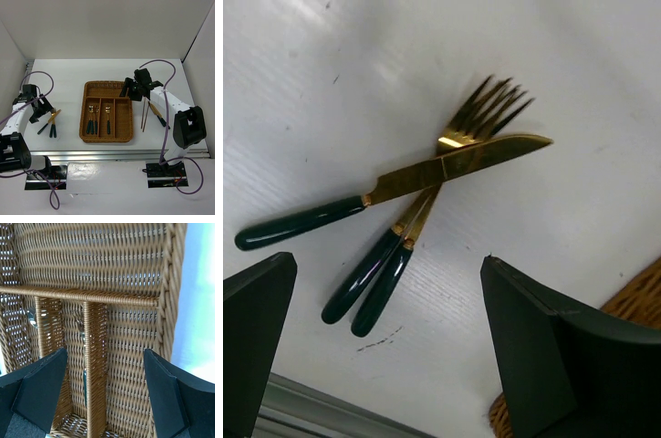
Q: Sideways, where's the gold knife at (409, 178) compared to the fingertips?
A: right 11mm
Q: Would the gold knife at (409, 178) remain out ahead of the end effector after it moves 200mm forward?
A: no
